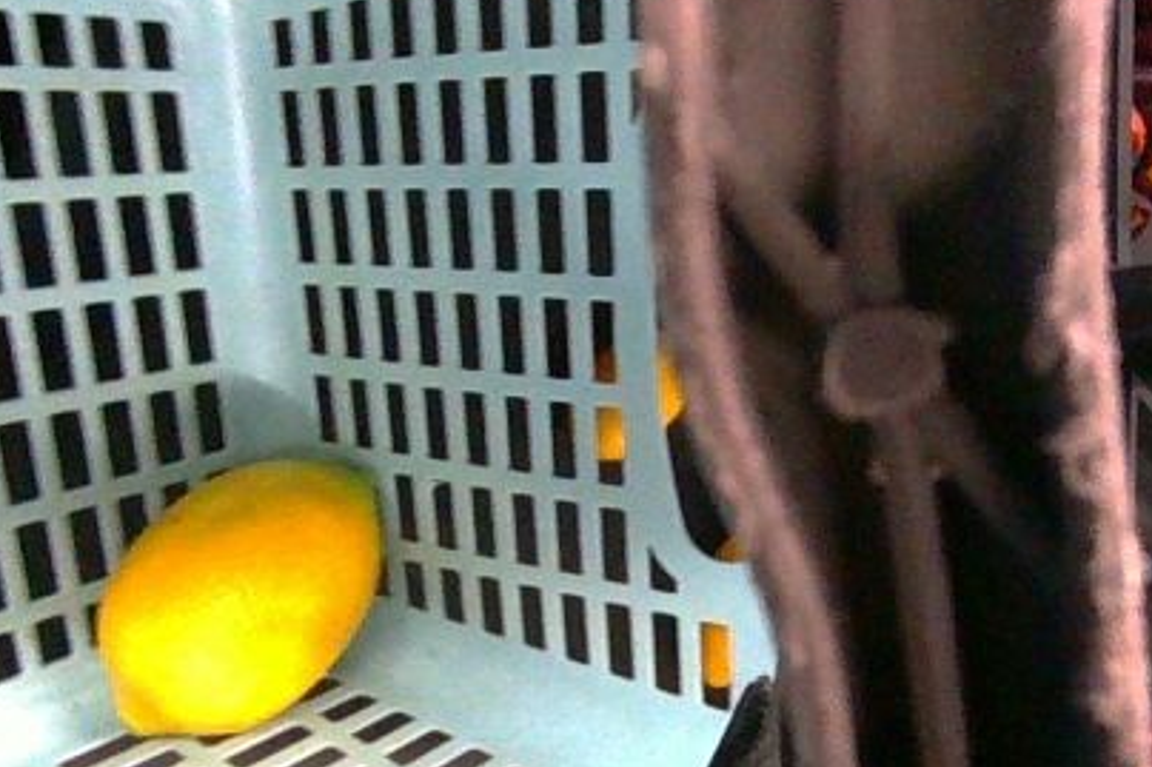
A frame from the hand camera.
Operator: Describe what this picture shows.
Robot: A yellow fruit sits in the corner of a pale blue slotted plastic basket, with a blurry ribbed gripper part close to the camera on the right.
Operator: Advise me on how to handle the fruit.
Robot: Grip it gently to avoid bruising.
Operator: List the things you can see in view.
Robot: Yellow fruit, pale blue plastic basket, gripper finger
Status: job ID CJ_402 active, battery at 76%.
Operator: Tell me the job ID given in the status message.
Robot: The job ID is CJ_402.
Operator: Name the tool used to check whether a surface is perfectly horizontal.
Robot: A spirit level
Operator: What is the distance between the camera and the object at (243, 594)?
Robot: That's 29.4 centimeters.
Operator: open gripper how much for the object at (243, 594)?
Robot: It's about 7.0 centimeters across.
